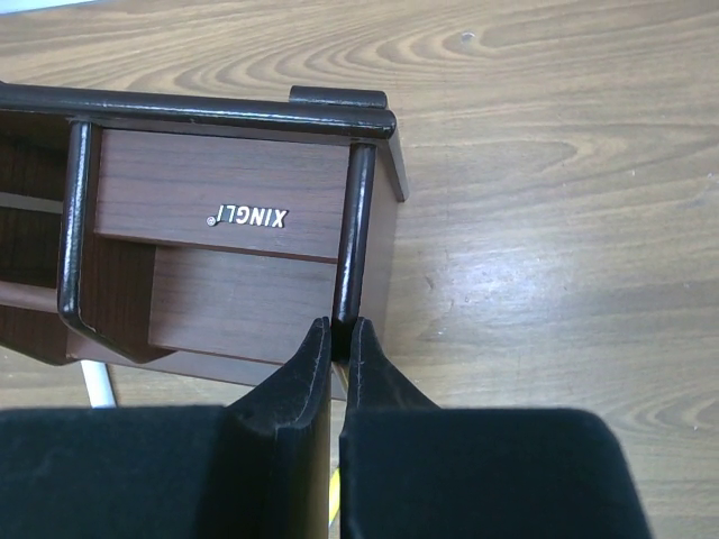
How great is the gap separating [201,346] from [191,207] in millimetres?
70

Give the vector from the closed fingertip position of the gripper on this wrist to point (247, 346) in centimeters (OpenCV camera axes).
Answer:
(-4.4, 1.3, 4.3)

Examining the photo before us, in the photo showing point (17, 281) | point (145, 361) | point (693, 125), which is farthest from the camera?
point (693, 125)

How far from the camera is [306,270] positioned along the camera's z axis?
0.190m

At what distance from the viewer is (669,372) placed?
0.254 m

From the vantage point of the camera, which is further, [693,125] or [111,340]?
[693,125]

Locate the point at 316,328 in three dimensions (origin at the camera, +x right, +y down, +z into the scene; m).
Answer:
(-0.014, 0.017, 0.133)

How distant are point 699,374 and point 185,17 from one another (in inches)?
15.58

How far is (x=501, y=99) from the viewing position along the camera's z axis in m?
0.271

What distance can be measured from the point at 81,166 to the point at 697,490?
347mm

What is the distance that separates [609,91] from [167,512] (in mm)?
311

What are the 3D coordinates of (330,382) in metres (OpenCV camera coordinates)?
(-0.007, 0.024, 0.097)

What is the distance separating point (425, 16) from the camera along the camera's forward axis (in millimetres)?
278

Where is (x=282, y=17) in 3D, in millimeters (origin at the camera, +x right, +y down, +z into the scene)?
(-53, -169, 290)

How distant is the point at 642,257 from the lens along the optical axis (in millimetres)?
258

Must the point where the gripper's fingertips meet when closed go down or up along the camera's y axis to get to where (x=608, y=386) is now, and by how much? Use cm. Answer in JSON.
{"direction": "down", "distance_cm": 4.8}

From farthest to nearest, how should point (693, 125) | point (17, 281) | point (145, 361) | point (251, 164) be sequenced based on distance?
point (693, 125) > point (145, 361) > point (17, 281) > point (251, 164)

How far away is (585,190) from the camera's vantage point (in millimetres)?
263

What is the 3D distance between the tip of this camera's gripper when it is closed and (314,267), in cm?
4.8

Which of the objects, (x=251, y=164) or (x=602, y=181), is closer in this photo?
(x=251, y=164)

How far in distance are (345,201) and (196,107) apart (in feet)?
0.182

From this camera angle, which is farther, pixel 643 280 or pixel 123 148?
pixel 643 280

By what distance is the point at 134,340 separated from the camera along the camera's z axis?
7.36 inches

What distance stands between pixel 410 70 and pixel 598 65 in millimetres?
113

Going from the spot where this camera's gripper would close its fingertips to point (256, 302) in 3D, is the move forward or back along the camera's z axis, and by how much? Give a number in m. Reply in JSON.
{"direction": "forward", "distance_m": 0.043}

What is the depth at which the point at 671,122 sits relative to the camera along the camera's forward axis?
0.258 meters

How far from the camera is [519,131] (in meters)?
0.269
